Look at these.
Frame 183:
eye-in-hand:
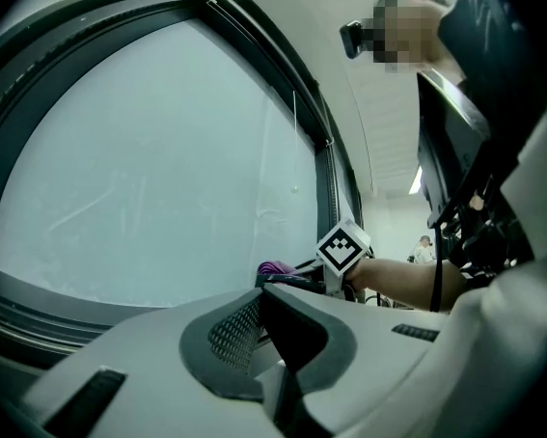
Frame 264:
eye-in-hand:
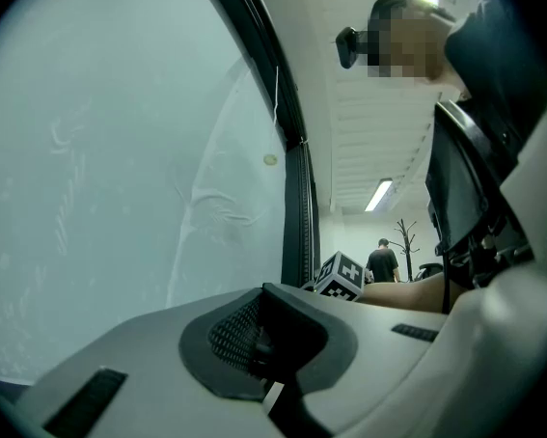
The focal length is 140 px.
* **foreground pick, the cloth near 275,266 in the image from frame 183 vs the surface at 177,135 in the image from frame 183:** the surface at 177,135 in the image from frame 183
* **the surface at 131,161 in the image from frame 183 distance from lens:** 12.9cm
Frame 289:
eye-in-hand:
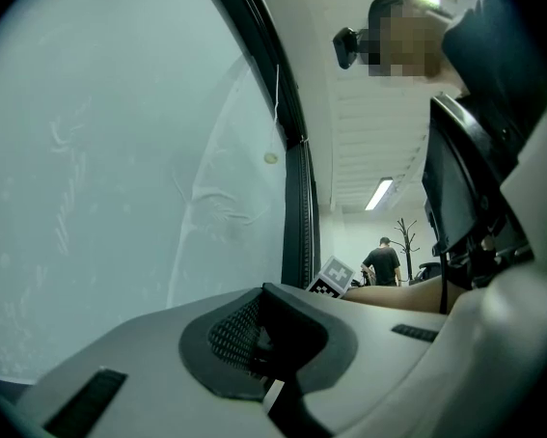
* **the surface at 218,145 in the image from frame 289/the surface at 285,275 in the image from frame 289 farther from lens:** the surface at 285,275 in the image from frame 289
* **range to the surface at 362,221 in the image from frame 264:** 312.1cm
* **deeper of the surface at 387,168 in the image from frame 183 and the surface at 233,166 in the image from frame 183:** the surface at 387,168 in the image from frame 183
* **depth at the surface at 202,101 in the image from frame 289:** 15.1cm
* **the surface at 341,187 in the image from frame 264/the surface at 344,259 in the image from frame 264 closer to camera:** the surface at 344,259 in the image from frame 264
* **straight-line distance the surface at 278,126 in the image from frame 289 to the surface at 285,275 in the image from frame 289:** 56.6cm
